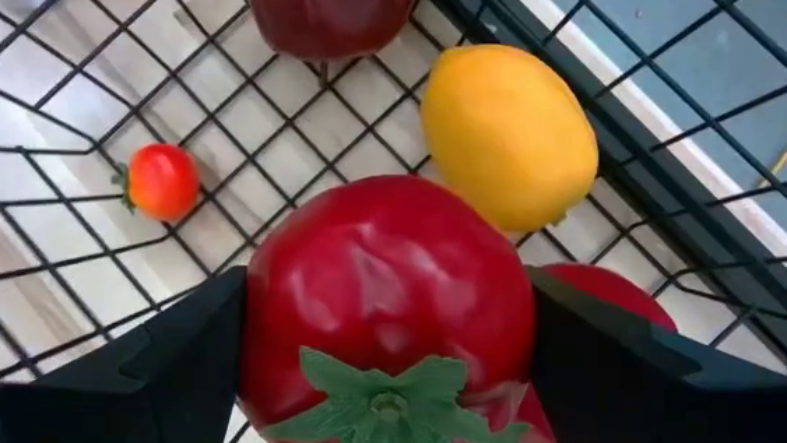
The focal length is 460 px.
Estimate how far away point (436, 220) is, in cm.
8.6
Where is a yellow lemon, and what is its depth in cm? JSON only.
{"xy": [508, 133], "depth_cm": 15.7}
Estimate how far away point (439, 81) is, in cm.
17.3
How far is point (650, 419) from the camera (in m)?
0.066
